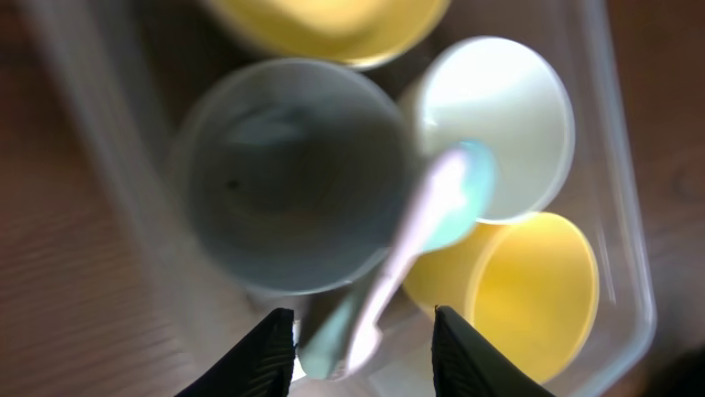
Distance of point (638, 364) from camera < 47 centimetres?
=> Yes
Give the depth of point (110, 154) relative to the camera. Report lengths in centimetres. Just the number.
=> 16.9
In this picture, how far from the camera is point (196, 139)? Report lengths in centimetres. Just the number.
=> 10.7
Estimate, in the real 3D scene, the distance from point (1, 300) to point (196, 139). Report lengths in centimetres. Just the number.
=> 13.6
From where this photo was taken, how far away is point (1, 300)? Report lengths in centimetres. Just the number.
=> 15.8
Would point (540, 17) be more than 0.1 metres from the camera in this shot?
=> Yes
